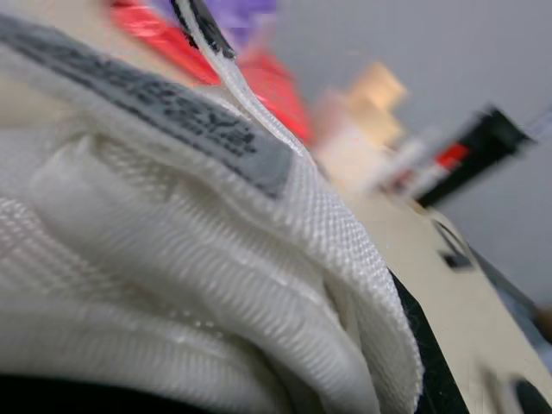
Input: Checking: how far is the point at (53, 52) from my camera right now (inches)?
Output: It's roughly 2.0 inches from the lens.
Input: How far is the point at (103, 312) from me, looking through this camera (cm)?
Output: Roughly 6.1 centimeters.
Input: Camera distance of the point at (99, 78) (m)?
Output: Its depth is about 0.054 meters.
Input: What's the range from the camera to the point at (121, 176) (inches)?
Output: The point at (121, 176) sits about 2.4 inches away.
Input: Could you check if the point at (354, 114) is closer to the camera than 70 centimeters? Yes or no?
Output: Yes
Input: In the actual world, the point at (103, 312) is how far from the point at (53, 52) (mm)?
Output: 44 millimeters
